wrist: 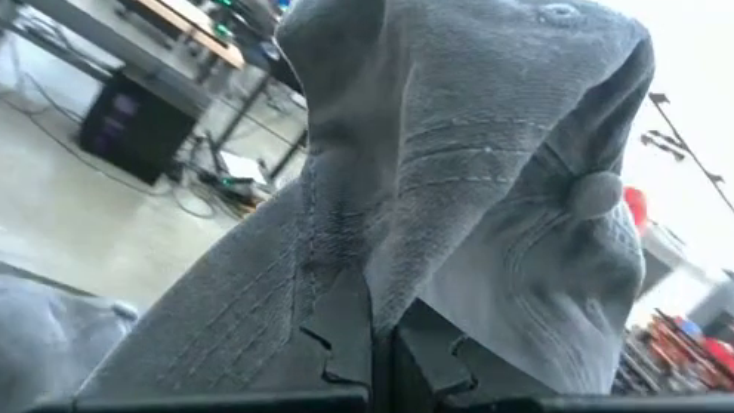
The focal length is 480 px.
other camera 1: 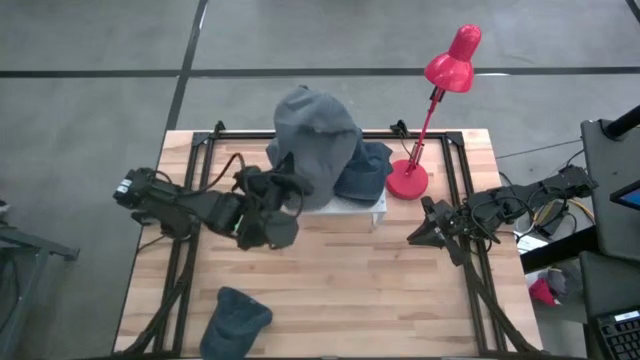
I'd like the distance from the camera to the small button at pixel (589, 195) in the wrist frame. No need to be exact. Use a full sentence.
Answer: The depth at the small button at pixel (589, 195) in the wrist frame is 12 centimeters.
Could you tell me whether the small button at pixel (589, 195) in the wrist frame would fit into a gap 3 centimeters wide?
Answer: yes
